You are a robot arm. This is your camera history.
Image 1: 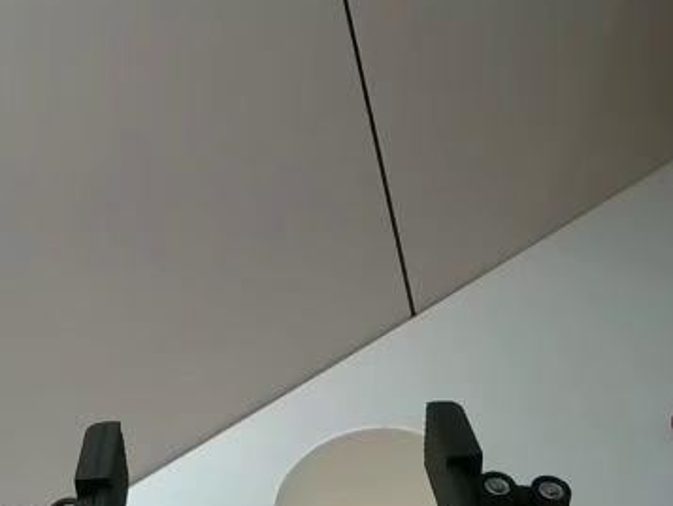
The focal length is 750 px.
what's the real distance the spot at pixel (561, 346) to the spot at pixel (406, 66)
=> 237 mm
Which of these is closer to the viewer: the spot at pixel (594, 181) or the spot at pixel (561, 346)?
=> The spot at pixel (561, 346)
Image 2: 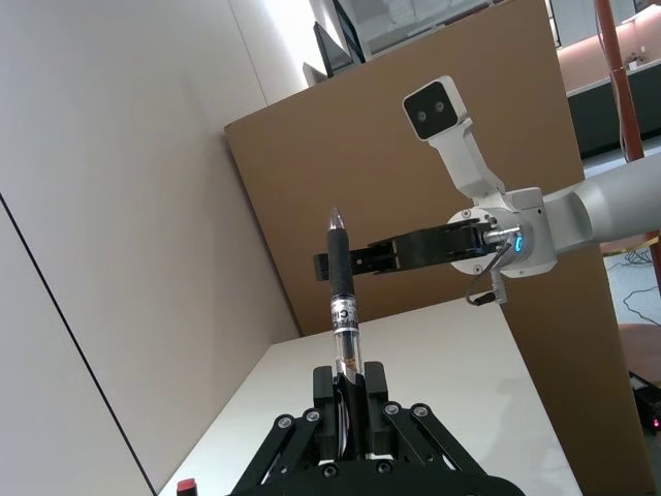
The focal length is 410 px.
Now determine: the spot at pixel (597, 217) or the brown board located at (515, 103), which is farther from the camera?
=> The brown board located at (515, 103)
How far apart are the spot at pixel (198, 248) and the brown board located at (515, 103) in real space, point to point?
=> 689 mm
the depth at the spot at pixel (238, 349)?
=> 793 mm
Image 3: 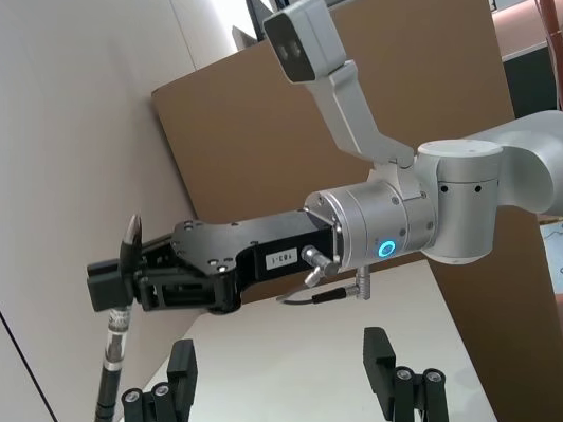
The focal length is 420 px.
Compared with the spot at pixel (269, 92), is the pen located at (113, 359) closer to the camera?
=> Yes
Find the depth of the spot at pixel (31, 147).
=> 584 mm
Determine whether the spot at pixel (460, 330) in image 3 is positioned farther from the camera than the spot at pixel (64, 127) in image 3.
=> Yes
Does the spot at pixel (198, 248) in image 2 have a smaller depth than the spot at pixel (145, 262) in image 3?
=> No
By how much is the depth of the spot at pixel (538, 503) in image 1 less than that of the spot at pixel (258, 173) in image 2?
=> 820 mm
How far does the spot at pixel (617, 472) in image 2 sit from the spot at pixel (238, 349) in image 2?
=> 926 mm
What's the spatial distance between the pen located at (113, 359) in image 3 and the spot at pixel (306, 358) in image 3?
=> 443 mm
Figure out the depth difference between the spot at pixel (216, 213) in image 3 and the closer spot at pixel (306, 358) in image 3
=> 362 mm
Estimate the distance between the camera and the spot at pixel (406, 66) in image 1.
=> 577 mm
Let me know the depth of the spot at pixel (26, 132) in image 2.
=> 500 mm
